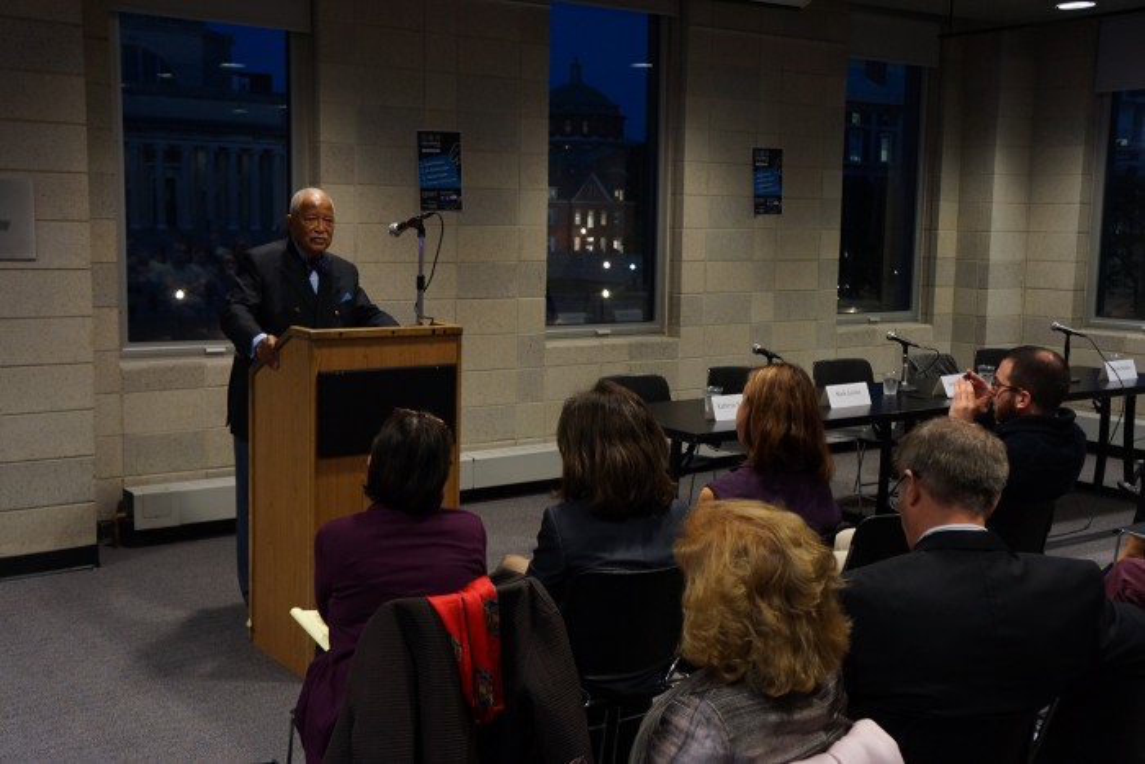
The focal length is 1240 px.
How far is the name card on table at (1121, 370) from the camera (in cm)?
724.2
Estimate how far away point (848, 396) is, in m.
6.24
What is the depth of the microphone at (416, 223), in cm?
471.9
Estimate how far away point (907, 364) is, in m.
6.95
